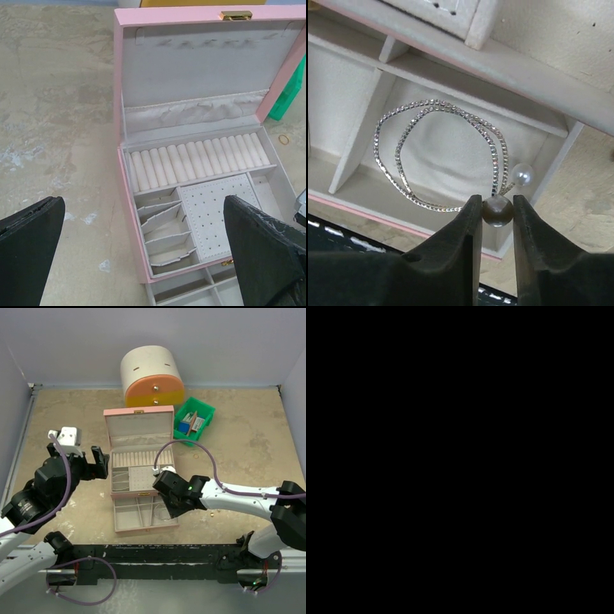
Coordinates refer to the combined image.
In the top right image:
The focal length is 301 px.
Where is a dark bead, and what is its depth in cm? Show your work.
Location: (497, 210)
Edge pixels: (497, 194), (497, 227)
Apparent span = 227 − 194 = 33 px
Actual span ≈ 1.4 cm
Distance from the camera = focal length × actual span ÷ apparent span = 301 × 1.4 ÷ 33 = 12.8 cm
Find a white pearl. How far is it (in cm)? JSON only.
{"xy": [521, 174], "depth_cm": 15.7}
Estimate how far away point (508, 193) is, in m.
0.17
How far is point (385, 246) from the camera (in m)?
0.21
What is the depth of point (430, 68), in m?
0.13
